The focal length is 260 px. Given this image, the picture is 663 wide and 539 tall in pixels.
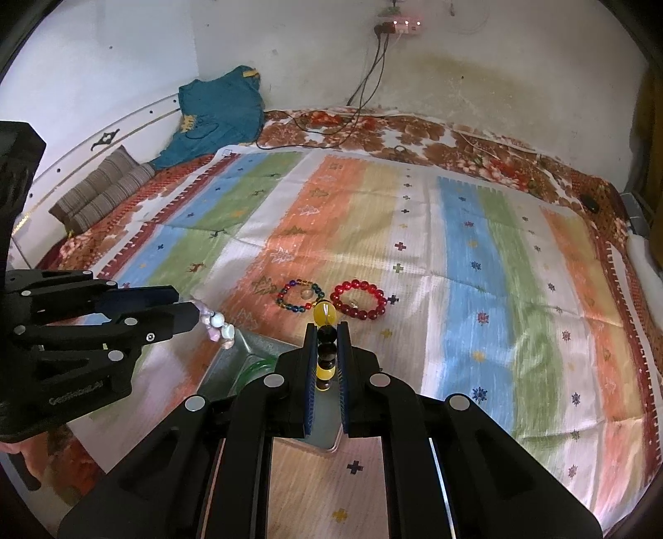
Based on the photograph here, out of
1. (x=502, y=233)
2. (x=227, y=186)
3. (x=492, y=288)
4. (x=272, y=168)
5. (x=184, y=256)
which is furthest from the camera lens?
(x=272, y=168)

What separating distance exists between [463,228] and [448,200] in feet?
0.34

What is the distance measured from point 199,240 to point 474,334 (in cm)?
49.6

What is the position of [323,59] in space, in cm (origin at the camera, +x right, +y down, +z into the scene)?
(-3.2, -83.1, 75.0)

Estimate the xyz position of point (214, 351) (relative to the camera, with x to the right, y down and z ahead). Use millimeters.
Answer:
(-151, 104, 293)

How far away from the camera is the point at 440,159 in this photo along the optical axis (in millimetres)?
686

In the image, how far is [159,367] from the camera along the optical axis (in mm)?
267

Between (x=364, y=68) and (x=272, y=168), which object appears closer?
(x=272, y=168)

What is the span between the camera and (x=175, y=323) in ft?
0.39

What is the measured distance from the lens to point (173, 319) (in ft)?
0.39

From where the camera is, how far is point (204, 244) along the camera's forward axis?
0.44 m

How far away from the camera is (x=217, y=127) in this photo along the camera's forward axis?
0.76 meters

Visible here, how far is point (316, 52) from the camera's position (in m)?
0.73

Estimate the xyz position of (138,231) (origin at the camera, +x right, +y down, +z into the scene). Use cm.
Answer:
(-46.9, -9.7, 48.6)

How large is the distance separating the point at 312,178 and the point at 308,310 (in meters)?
0.37

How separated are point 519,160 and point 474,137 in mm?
184

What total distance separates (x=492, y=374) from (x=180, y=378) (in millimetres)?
403

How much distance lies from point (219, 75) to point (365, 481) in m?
1.48

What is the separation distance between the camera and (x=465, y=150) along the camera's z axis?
27.50 inches

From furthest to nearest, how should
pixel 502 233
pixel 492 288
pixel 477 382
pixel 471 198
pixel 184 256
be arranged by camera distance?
pixel 471 198, pixel 502 233, pixel 184 256, pixel 492 288, pixel 477 382

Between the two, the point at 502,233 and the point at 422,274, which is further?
the point at 502,233

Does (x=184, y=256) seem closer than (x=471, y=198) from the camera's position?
Yes

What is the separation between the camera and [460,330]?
12.33 inches
